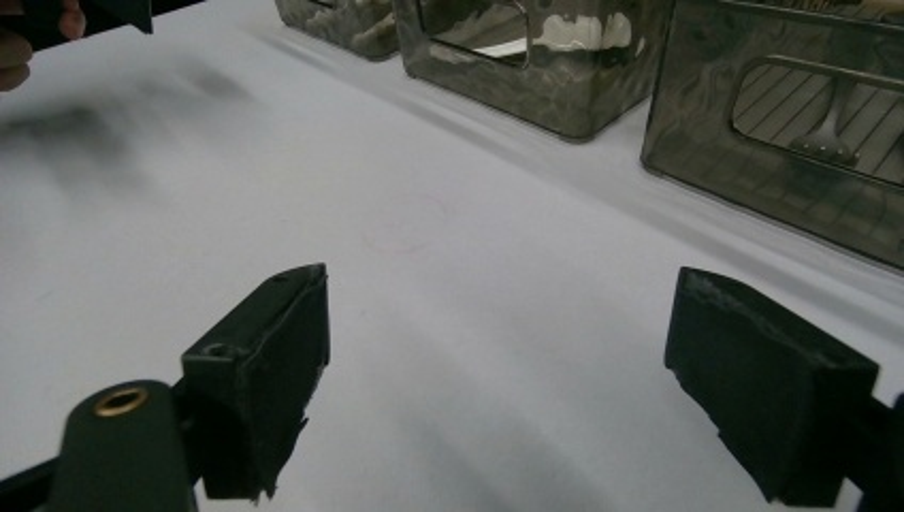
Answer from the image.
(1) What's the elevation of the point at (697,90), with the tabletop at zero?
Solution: 43 millimeters
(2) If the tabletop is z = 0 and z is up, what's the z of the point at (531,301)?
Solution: 0 millimeters
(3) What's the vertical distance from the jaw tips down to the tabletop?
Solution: 52 millimeters
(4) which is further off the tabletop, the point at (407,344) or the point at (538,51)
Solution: The point at (538,51)
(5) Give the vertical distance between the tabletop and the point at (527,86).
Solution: 22 millimeters
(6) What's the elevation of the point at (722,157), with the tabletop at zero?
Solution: 19 millimeters
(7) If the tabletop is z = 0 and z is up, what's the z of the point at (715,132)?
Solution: 28 millimeters
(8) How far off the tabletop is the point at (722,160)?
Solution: 17 millimeters
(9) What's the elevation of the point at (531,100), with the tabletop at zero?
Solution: 15 millimeters
